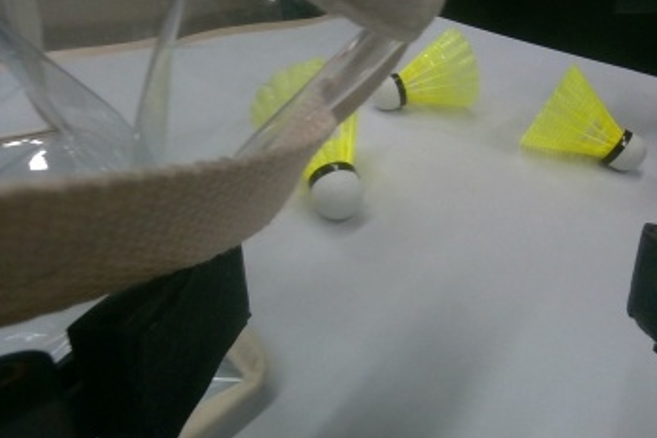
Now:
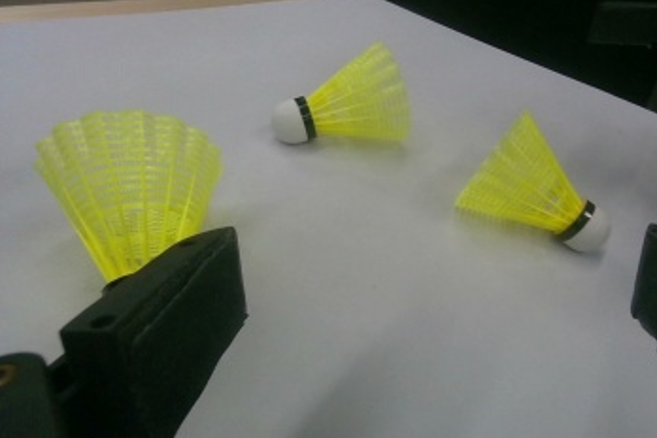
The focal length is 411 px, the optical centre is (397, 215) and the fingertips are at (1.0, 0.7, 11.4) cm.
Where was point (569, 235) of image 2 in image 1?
[613, 157]
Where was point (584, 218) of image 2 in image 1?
[623, 142]
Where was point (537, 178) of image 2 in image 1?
[586, 111]
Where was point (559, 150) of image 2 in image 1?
[600, 95]
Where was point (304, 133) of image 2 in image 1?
[398, 99]
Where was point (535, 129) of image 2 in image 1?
[581, 76]
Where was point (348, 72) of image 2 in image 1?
[429, 51]
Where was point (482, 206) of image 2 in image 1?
[543, 139]
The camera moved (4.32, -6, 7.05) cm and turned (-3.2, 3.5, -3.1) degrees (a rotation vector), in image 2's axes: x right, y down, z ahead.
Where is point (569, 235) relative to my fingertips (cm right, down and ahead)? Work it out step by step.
Same point in image 1: (613, 157)
Lens distortion: small
With the camera's turn undone = (613, 157) rotated by (3.2, -3.5, 3.1) degrees = (587, 146)
Parallax in y = 146 - 235 = -89 px
Pixels from centre = 146 - 215 = -69 px
Depth = (focal length × move down - pixels from centre × move ahead) / parallax = (411 × (-6) - (-69) × 7.05) / (-89) = (-2466 - (-486.45)) / (-89) = -1979.55 / (-89) = 22.2 cm
Right of the camera = (x - centre x) × depth / focal length = (569 - 397) × 22.2 / 411 = 9.3 cm
Down from the camera = (y - centre y) × depth / focal length = (235 - 215) × 22.2 / 411 = 1.1 cm
From the fingertips = (right, down, depth) - fingertips = (9.3, 1.1, 22.2) - (1.0, 0.7, 11.4) = (8.3, 0.4, 10.8) cm
If I closed now, would that point be between the fingertips? no
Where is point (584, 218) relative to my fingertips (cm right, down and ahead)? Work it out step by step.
Same point in image 1: (623, 142)
Lens distortion: small
With the camera's turn undone = (623, 142) rotated by (3.2, -3.5, 3.1) degrees = (598, 132)
Parallax in y = 132 - 218 = -86 px
Pixels from centre = 132 - 215 = -83 px
Depth = (focal length × move down - pixels from centre × move ahead) / parallax = (411 × (-6) - (-83) × 7.05) / (-86) = (-2466 - (-585.15)) / (-86) = -1880.85 / (-86) = 21.9 cm
Right of the camera = (x - centre x) × depth / focal length = (584 - 397) × 21.9 / 411 = 10.0 cm
Down from the camera = (y - centre y) × depth / focal length = (218 - 215) × 21.9 / 411 = 0.2 cm
From the fingertips = (right, down, depth) - fingertips = (10.0, 0.2, 21.9) - (1.0, 0.7, 11.4) = (9.0, -0.5, 10.5) cm
If I closed now, would that point be between the fingertips? no
